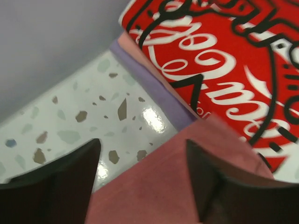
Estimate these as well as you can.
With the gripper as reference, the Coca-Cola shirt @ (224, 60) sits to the right.
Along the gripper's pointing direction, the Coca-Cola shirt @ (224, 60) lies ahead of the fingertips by 0.087 m.
